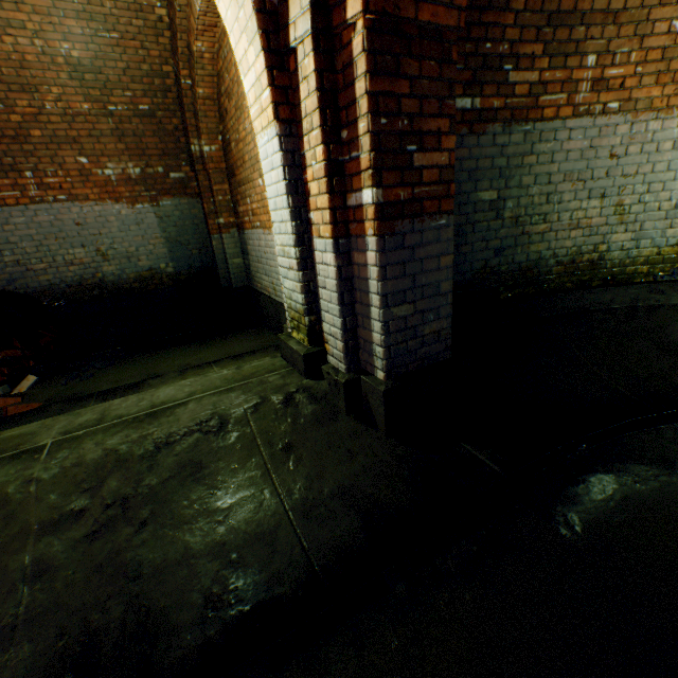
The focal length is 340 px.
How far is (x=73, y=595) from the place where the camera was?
1.61m

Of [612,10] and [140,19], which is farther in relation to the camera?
[140,19]

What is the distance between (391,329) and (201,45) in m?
5.11

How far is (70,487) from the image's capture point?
198 centimetres

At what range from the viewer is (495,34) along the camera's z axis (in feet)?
8.93

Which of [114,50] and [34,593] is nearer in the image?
[34,593]

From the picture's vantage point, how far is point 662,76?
3076 mm

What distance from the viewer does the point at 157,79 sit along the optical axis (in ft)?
17.7

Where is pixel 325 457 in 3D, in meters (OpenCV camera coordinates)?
(-0.09, 0.81, 2.31)

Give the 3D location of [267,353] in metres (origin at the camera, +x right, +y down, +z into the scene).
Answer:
(-0.93, 0.19, 4.40)

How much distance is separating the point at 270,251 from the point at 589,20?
4002 millimetres

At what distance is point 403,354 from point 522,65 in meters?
2.72

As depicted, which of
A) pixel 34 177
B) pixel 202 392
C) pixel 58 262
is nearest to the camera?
pixel 202 392

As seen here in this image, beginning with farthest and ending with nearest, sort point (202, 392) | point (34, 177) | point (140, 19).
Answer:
point (34, 177) → point (140, 19) → point (202, 392)

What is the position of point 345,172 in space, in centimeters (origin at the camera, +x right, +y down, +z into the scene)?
(4, -108, 220)

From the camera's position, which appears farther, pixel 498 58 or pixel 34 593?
pixel 498 58

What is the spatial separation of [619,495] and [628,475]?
229mm

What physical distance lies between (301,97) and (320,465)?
7.83 feet

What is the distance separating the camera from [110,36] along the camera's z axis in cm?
477

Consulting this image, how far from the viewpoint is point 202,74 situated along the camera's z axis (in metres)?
5.04

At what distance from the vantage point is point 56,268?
5.82 m

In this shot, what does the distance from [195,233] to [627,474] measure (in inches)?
281

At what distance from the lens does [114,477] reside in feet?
6.75
